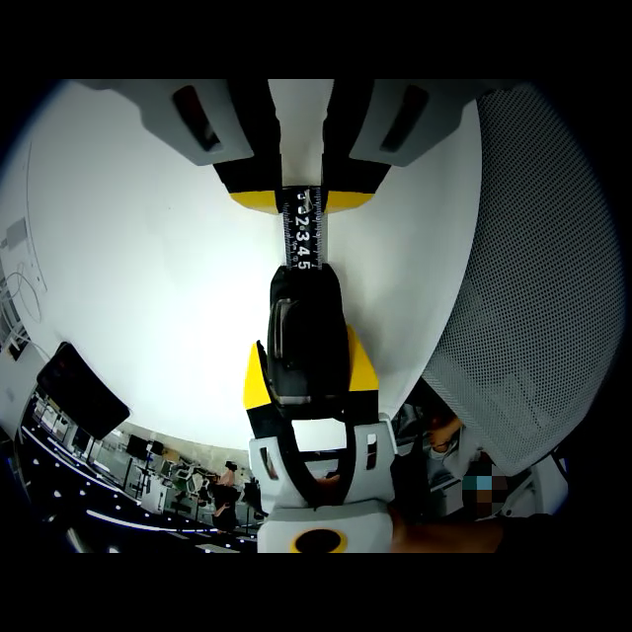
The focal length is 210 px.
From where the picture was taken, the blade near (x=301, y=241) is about 5.0 inches away.
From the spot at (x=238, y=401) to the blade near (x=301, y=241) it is 8.9 inches.
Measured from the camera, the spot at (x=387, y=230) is 5.2 inches away.
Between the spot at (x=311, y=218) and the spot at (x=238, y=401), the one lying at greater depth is the spot at (x=238, y=401).
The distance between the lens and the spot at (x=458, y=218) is 4.9 inches.
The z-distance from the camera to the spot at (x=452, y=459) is 25.0 inches.
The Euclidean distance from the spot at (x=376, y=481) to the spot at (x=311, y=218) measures 6.9 inches.
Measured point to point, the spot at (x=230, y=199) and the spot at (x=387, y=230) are 4.3 inches apart.
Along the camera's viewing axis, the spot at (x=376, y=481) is 3.8 inches out.
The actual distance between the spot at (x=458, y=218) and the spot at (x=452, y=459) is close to 43.7 inches.
